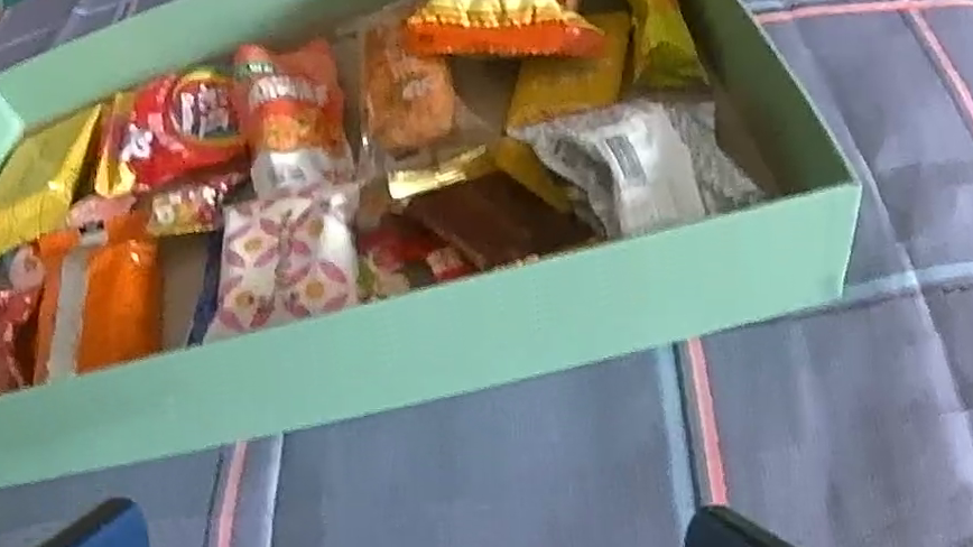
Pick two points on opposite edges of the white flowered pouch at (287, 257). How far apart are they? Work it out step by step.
Real span ≈ 5.3 cm
Opposite edges: (221, 267), (355, 247)
Span in the image = √((355 - 221)² + (267 - 247)²) = 135 px
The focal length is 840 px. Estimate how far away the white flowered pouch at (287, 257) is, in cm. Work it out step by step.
Distance = focal length · real span / span in the image = 840 · 5.3 / 135 = 33.0 cm
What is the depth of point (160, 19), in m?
0.412
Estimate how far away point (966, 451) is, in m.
0.219
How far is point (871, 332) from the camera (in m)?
0.254
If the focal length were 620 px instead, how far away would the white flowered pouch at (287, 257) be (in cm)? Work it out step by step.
Distance = focal length · real span / span in the image = 620 · 5.3 / 135 = 24.3 cm
